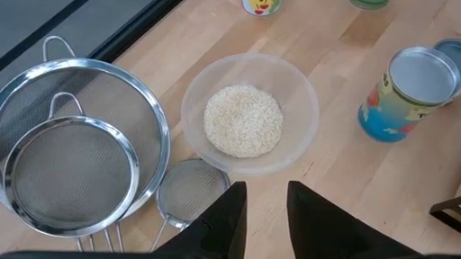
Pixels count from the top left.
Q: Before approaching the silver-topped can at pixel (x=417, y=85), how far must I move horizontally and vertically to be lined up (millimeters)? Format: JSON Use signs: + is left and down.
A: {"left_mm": -166, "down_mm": -10}
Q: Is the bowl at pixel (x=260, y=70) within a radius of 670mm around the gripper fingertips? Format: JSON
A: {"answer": true}
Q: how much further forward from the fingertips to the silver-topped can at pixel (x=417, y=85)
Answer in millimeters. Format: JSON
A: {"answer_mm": 192}
